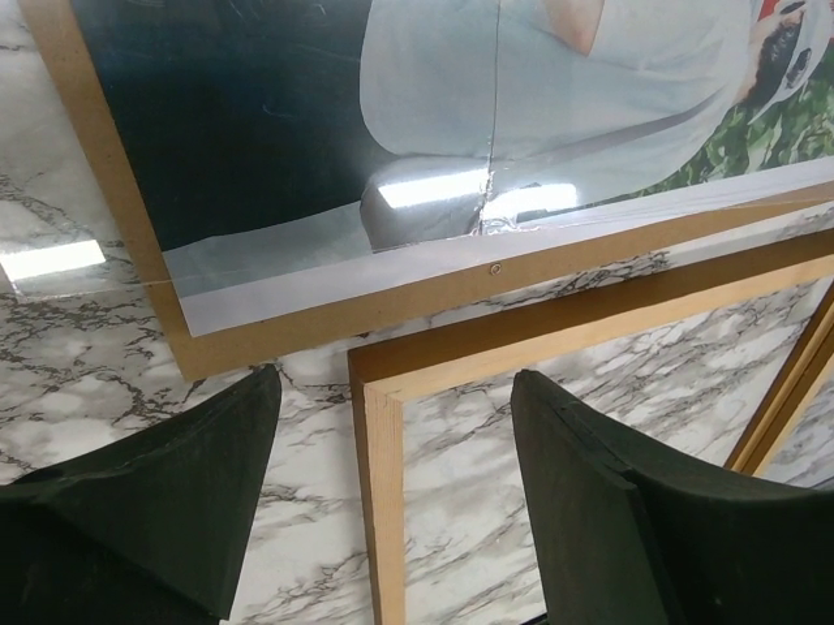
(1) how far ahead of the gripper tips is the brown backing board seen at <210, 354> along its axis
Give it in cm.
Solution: 1.7cm
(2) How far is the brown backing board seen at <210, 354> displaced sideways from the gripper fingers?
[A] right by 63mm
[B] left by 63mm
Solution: [B] left by 63mm
